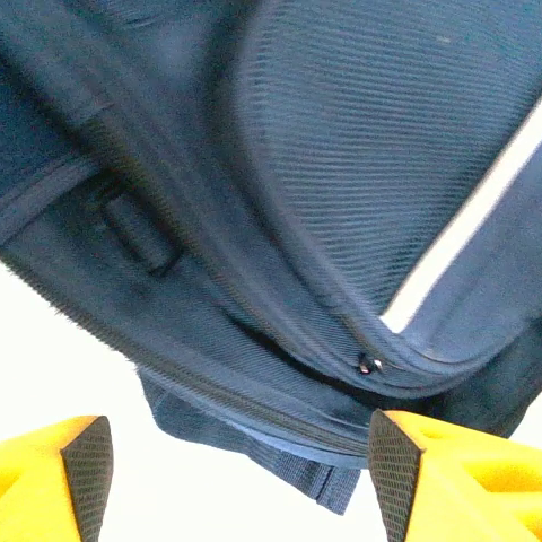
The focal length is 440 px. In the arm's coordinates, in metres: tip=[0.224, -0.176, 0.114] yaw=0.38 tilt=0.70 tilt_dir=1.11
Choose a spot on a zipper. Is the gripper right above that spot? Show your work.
Zipper: pixel (169, 372)
Going straight down, the gripper lands at: (155, 382)
Gap right in the image ≈ 0.003 m
Gap up in the image ≈ 0.003 m
Image right, in the arm's axes = (cos(yaw), sin(yaw)) = (cos(0.38), sin(0.38)) = (0.929, 0.371)
Image up, in the arm's axes = (-sin(yaw), cos(yaw)) = (-0.371, 0.929)
Move = gap right × image right + gap up × image up = 0.003 × (0.929, 0.371) + 0.003 × (-0.371, 0.929) = (0.002, 0.004) m
New position = tip + move = (0.224, -0.176) + (0.002, 0.004) = (0.226, -0.172) m
Distance to move = √(0.002² + 0.004²) = 0.004 m
Lined up (within 0.02 m)? 0.004 < 0.02, so yes
